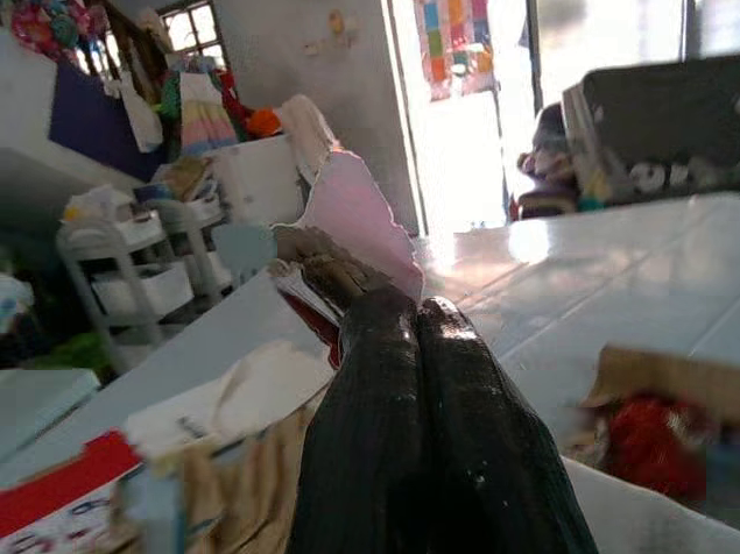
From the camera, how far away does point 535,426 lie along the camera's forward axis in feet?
0.205

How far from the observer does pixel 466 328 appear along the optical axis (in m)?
0.081

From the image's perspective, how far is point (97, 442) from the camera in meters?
0.365

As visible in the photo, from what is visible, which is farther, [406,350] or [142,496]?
[142,496]

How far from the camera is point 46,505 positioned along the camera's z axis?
0.989ft

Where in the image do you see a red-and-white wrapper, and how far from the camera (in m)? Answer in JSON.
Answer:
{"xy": [347, 219], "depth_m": 0.109}

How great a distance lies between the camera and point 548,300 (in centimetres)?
47.7

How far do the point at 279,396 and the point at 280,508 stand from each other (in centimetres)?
12.6

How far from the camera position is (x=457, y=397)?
6.3 centimetres

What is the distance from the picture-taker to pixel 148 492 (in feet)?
0.982

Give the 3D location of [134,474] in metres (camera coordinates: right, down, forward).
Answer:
(-0.158, 0.133, 0.319)

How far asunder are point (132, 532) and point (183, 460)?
0.179ft

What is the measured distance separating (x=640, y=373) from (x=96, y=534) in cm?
33.5

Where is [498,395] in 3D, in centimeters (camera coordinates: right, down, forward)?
(1.7, 1.6, 6.4)

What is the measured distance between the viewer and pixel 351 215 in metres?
0.109

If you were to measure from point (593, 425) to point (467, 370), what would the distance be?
252mm

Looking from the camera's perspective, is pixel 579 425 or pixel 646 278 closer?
pixel 579 425

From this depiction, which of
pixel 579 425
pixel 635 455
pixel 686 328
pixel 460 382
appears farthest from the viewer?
pixel 686 328
